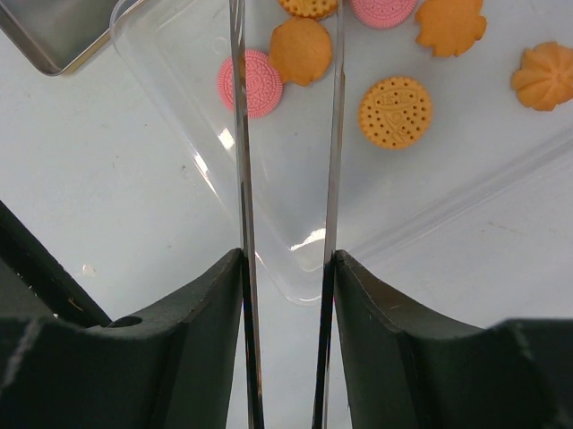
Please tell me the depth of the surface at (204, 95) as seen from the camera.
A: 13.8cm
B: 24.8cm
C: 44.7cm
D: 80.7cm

B: 24.8cm

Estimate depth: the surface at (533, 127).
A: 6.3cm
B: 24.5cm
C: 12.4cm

B: 24.5cm

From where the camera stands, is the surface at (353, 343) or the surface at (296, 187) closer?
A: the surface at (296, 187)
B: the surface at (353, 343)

B: the surface at (353, 343)

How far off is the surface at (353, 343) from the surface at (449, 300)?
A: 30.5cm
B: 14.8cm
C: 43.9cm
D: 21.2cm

D: 21.2cm

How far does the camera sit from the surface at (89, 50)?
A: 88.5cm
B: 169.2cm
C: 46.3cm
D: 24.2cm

D: 24.2cm

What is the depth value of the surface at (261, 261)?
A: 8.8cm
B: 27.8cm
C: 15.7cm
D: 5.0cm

B: 27.8cm

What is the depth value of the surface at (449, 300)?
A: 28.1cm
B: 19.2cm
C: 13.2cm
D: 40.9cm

A: 28.1cm

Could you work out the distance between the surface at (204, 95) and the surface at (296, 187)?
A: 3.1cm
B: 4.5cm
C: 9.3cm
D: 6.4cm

C: 9.3cm

